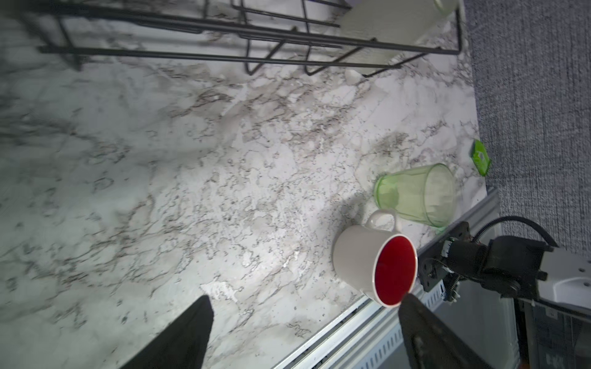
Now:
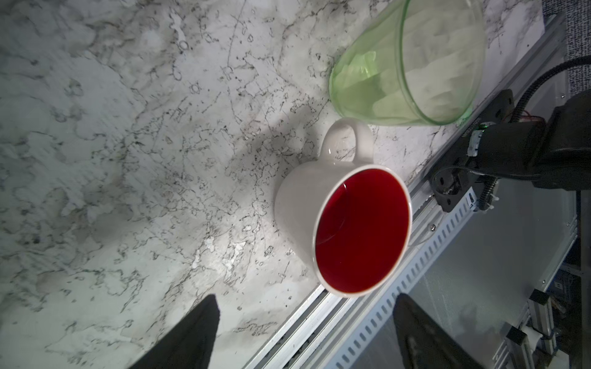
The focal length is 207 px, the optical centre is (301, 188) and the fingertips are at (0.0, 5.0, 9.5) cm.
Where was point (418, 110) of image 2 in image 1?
[426, 215]
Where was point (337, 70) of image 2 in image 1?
[382, 183]
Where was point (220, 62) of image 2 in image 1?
[332, 162]
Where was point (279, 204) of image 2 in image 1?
[338, 244]
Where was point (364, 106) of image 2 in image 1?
[395, 205]
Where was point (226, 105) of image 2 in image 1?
[328, 182]
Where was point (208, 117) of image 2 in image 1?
[319, 185]
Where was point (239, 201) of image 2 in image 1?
[317, 234]
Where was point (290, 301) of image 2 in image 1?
[323, 317]
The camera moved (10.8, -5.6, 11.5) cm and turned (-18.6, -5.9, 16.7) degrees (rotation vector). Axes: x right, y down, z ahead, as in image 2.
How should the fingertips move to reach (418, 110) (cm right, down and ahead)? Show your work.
In image 1: (426, 215)
Lens distortion: small
With the camera's turn undone = (426, 215) rotated by (18.6, 5.9, -16.7) degrees = (456, 102)
Parallax in x = 456 - 418 = 38 px
Pixels from centre = 456 - 301 = 155 px
Depth = (focal length · move right - pixels from centre · move ahead) / parallax = (207 · 10.8 - 155 · 11.5) / 38 = (2235.6 - 1782.5) / 38 = 453.1 / 38 = 11.9 cm
Right of the camera ≈ 6.7 cm
Down from the camera ≈ -4.2 cm
From the fingertips = (right, down, depth) - fingertips = (6.7, -4.2, 11.9) - (0.0, 5.0, 9.5) = (6.7, -9.2, 2.4) cm
Is that point where the fingertips would close? no
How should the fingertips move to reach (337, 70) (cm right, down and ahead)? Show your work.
In image 1: (382, 183)
Lens distortion: small
With the camera's turn undone = (382, 183) rotated by (18.6, 5.9, -16.7) degrees = (400, 81)
Parallax in x = 400 - 337 = 63 px
Pixels from centre = 400 - 301 = 99 px
Depth = (focal length · move right - pixels from centre · move ahead) / parallax = (207 · 10.8 - 99 · 11.5) / 63 = (2235.6 - 1138.5) / 63 = 1097.1 / 63 = 17.4 cm
Right of the camera ≈ 3.1 cm
Down from the camera ≈ -9.2 cm
From the fingertips = (right, down, depth) - fingertips = (3.1, -9.2, 17.4) - (0.0, 5.0, 9.5) = (3.1, -14.2, 7.9) cm
Is that point where the fingertips would close? no
